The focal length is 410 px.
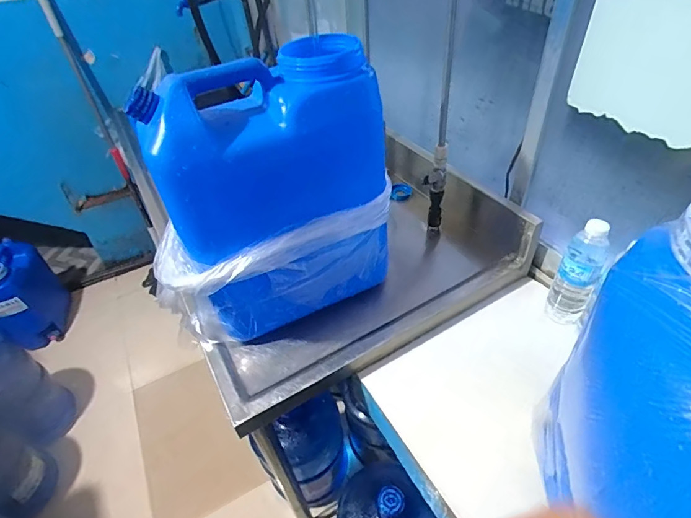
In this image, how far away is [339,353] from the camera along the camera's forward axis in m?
0.689

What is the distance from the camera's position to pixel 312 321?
2.415ft

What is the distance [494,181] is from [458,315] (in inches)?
12.95

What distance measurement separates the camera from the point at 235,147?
20.03 inches

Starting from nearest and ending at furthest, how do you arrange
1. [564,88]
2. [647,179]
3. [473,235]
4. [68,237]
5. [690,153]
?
[690,153], [647,179], [564,88], [473,235], [68,237]

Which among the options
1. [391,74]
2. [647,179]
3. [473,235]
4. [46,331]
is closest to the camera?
[647,179]

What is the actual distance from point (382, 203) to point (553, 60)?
13.42 inches

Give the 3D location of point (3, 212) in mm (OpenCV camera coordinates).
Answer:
(-1857, -253, 2215)

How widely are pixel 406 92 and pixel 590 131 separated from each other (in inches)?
30.02

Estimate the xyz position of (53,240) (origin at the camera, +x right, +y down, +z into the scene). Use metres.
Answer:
(-1.692, -0.108, 2.366)

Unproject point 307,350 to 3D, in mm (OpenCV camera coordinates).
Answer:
(-66, 157, 697)

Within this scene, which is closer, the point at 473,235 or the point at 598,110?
the point at 598,110

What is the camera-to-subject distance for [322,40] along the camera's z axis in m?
0.564

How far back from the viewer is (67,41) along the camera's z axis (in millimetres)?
1587

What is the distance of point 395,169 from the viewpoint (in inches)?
43.37

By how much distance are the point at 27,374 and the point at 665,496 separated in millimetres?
1791

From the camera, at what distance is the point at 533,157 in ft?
2.432

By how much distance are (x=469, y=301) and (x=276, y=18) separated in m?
1.487

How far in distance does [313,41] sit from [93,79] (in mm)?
1601

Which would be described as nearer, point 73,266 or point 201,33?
point 201,33

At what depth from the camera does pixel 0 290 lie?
1.757 meters

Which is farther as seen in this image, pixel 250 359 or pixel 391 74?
pixel 391 74

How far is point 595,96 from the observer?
23.89 inches
